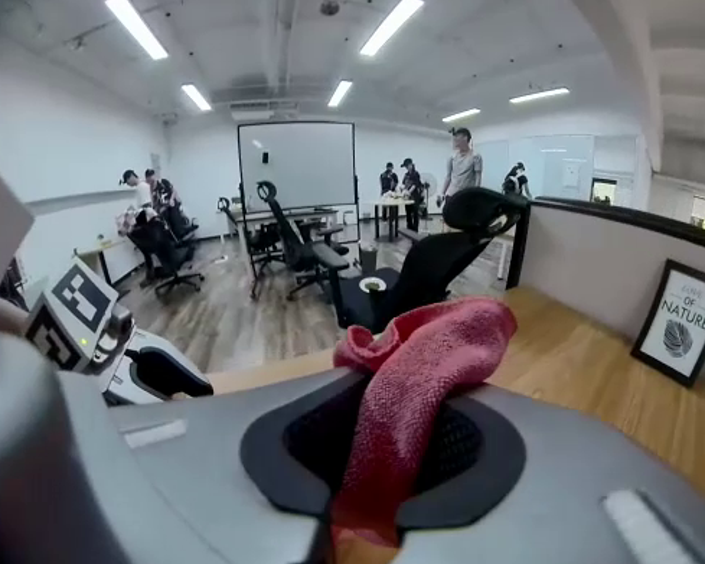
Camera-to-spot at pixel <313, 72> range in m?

3.42

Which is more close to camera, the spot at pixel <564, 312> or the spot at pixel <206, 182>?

spot at pixel <564, 312>

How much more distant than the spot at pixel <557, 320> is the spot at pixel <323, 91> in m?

3.72

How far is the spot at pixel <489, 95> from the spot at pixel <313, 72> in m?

4.46

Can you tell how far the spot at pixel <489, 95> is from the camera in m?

3.77

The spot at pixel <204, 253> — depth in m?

4.14

